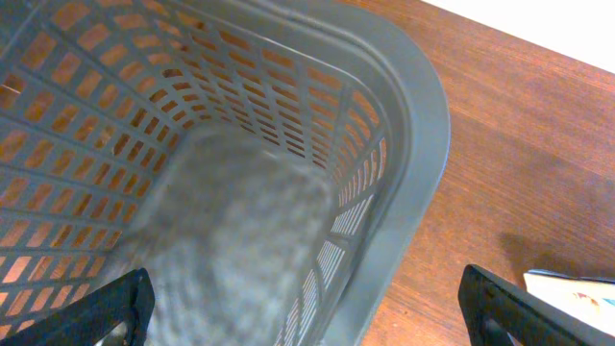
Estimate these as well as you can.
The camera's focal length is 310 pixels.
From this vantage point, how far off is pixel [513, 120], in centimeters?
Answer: ~43.0 centimeters.
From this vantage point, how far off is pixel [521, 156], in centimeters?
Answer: ~41.9 centimeters.
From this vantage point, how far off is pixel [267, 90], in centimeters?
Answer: ~26.4 centimeters.
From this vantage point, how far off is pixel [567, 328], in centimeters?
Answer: ~6.0 centimeters.
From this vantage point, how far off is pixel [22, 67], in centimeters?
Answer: ~20.5 centimeters.
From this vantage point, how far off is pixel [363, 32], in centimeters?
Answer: ~15.6 centimeters.
